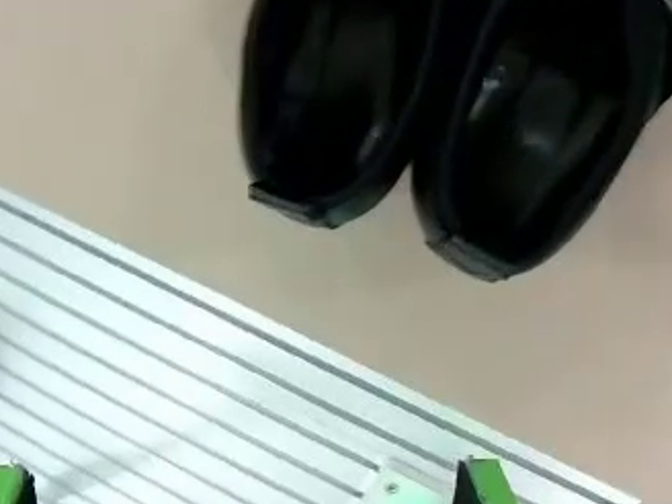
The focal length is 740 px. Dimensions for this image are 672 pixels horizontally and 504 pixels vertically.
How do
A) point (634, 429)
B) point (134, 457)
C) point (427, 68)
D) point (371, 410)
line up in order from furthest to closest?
1. point (134, 457)
2. point (371, 410)
3. point (634, 429)
4. point (427, 68)

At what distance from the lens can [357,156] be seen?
248 millimetres

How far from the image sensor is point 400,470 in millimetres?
538

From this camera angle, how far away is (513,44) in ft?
0.747

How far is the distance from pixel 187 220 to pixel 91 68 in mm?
93

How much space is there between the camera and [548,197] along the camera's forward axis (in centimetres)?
24.2

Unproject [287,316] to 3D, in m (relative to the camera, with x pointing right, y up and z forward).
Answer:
(-0.024, -0.032, 0.370)

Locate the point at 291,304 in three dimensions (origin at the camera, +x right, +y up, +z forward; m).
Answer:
(-0.022, -0.026, 0.368)

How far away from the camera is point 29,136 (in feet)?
1.230

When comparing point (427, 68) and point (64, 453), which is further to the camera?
point (64, 453)

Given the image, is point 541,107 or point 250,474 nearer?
point 541,107

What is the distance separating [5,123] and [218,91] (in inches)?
5.06

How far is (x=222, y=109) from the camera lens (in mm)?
348

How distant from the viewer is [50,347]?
0.576 m

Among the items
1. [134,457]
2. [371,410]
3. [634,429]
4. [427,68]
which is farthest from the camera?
[134,457]

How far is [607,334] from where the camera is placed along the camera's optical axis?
336 mm

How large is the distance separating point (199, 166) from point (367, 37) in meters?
0.144

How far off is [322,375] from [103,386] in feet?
0.610

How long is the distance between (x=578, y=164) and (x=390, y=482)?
0.355m

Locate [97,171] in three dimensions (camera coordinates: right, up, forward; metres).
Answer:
(-0.123, 0.043, 0.372)

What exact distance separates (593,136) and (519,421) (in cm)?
17.1

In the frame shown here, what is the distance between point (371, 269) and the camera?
354 millimetres

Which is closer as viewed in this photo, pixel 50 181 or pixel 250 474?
pixel 50 181
